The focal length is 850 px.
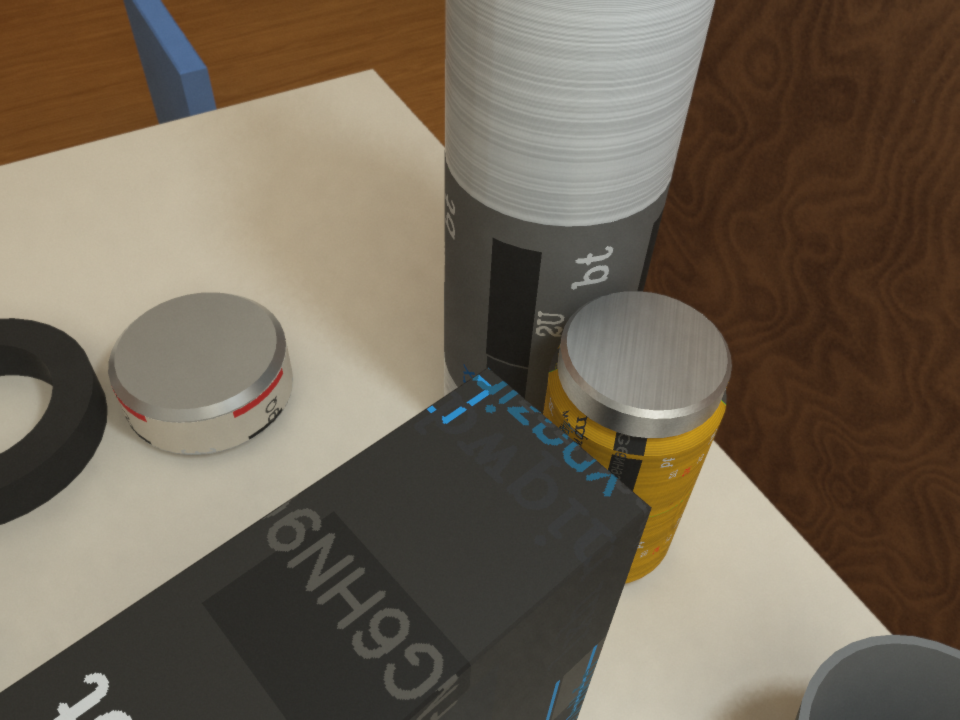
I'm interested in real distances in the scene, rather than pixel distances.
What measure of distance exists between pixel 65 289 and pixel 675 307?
1.166 ft

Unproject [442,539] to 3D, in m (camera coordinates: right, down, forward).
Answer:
(-0.009, 0.043, 0.205)

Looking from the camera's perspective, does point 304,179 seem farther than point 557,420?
Yes

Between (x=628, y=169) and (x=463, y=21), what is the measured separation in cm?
7.2

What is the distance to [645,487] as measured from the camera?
31.2 cm

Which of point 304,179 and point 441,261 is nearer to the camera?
point 441,261

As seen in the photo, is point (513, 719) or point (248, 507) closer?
point (513, 719)

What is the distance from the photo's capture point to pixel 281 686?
0.181 meters

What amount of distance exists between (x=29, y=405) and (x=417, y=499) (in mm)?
307

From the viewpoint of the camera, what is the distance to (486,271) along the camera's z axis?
0.328 m

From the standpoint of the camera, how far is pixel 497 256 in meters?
0.318

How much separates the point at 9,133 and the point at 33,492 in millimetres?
1829

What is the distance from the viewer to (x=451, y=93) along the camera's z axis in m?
0.292

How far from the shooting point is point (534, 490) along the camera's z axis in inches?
8.49

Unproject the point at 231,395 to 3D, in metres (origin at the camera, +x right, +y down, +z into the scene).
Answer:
(-0.116, 0.017, 0.396)

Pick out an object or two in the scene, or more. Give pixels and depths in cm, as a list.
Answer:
- can [202, 373]: 40.4 cm

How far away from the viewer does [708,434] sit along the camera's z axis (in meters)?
0.303

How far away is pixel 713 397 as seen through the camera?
0.953 feet
